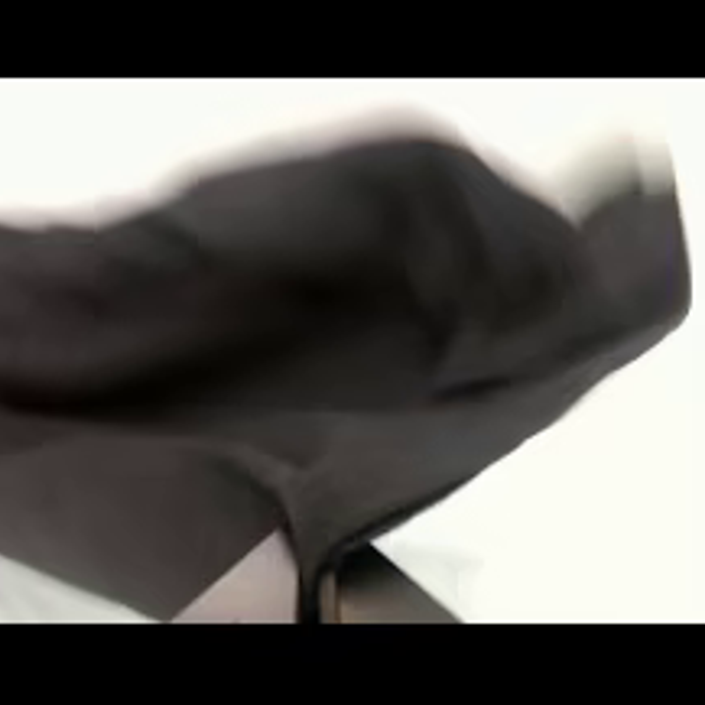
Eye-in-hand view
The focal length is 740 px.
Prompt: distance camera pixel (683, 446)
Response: approximately 33.1 cm

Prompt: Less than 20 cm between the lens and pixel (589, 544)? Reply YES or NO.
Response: NO

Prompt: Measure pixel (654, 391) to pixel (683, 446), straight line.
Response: approximately 2.7 cm

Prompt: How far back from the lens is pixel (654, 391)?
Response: approximately 33.5 cm

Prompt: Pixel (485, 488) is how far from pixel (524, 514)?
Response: approximately 2.2 cm

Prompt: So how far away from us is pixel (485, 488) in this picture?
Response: approximately 37.0 cm

